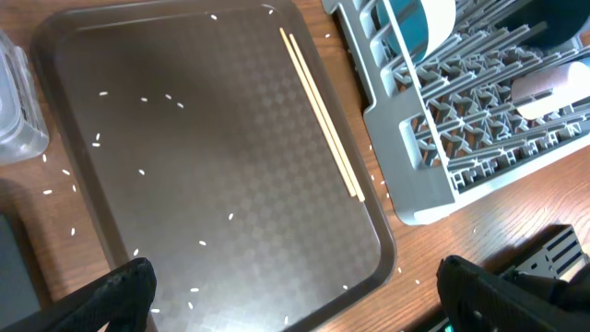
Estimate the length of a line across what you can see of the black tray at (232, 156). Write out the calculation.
Real size ≈ 30.4 cm
Opposite edges: (89, 207), (342, 111)
Size in pixels = √((342 - 89)² + (207 - 111)²) = 271 px
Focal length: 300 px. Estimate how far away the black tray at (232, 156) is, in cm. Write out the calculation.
Depth = focal length × real size / size in pixels = 300 × 30.4 / 271 = 33.7 cm
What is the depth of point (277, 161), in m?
0.362
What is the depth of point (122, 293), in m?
0.078
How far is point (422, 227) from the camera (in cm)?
42.5
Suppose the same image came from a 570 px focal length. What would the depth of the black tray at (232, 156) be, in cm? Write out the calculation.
Depth = focal length × real size / size in pixels = 570 × 30.4 / 271 = 63.9 cm
